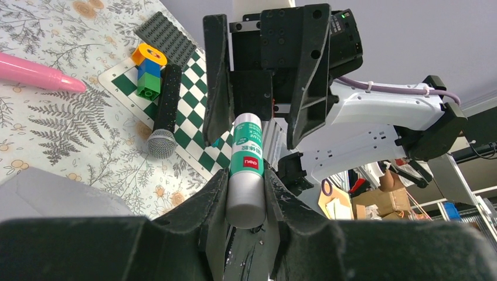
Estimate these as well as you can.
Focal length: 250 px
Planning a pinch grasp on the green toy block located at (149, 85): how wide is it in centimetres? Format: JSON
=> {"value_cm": 4.6}
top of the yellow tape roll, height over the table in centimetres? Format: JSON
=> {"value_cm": 3.2}
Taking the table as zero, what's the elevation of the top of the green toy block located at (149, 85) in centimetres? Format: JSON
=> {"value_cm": 3.2}
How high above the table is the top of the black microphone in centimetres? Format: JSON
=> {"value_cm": 4.8}
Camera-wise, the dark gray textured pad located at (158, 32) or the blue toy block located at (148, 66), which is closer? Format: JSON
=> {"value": "blue toy block"}
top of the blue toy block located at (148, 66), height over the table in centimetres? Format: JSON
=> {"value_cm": 3.1}
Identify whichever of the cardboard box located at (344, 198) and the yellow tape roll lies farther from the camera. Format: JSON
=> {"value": "cardboard box"}
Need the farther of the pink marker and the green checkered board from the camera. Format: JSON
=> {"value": "green checkered board"}
